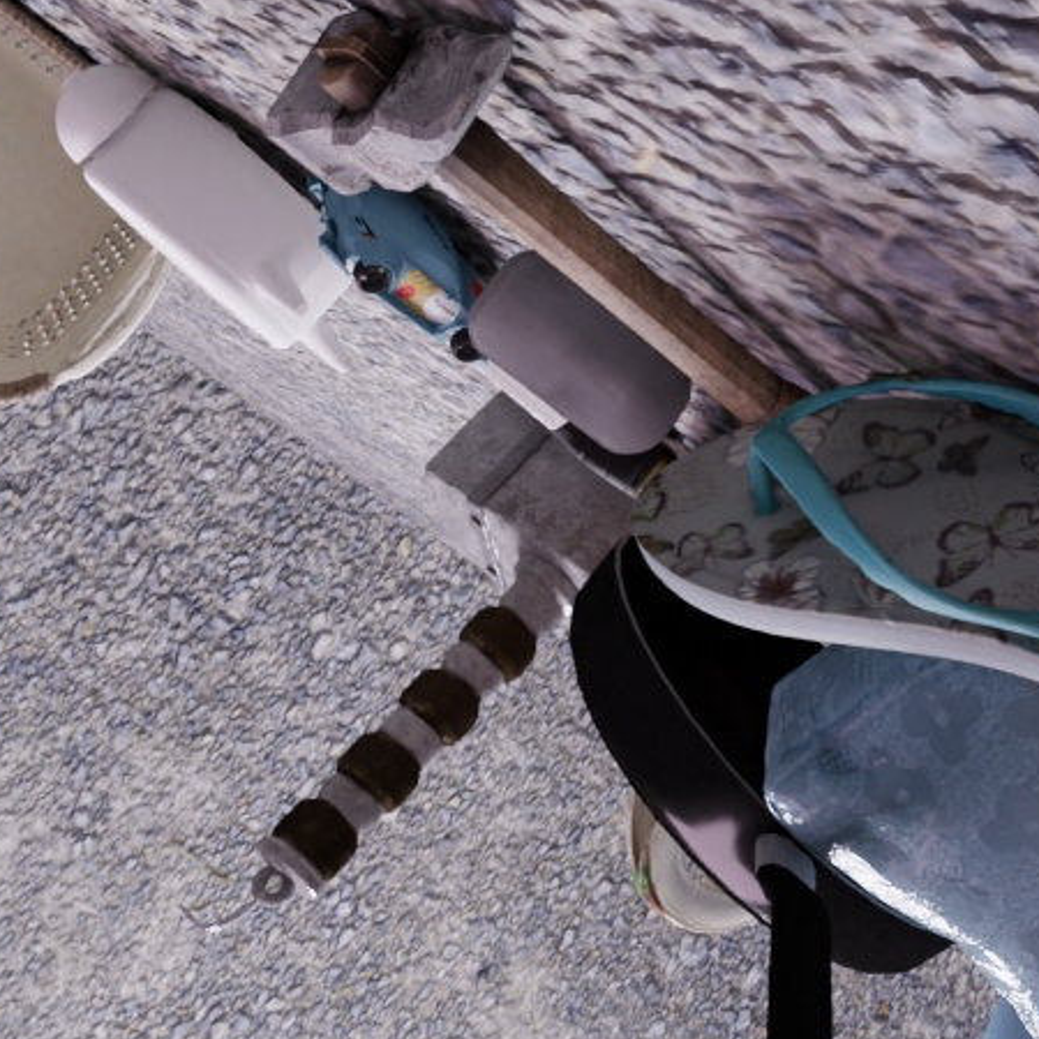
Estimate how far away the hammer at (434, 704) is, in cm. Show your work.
Opposite edges: (567, 445), (253, 902)
Actual size parallel to the image plane ≈ 27.5 cm
Size in the image = √((567 - 253)² + (902 - 445)²) = 554 px
Focal length ≈ 2120 px
Distance = focal length × actual size / size in the image = 2120 × 27.5 / 554 = 105.2 cm
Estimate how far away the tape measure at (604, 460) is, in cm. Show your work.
Opposite edges: (553, 435), (673, 460)
Actual size parallel to the image plane ≈ 5.9 cm
Size in the image = √((673 - 553)² + (460 - 435)²) = 123 px
Distance = focal length × actual size / size in the image = 2120 × 5.9 / 123 = 101.7 cm
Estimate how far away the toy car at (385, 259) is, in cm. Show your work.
Opposite edges: (309, 186), (474, 304)
Actual size parallel to the image plane ≈ 8.3 cm
Size in the image = √((474 - 309)² + (304 - 186)²) = 203 px
Distance = focal length × actual size / size in the image = 2120 × 8.3 / 203 = 86.7 cm
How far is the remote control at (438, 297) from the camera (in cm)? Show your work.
Opposite edges: (359, 265), (567, 422)
Actual size parallel to the image plane ≈ 11.4 cm
Size in the image = √((567 - 359)² + (422 - 265)²) = 261 px
Distance = focal length × actual size / size in the image = 2120 × 11.4 / 261 = 92.6 cm
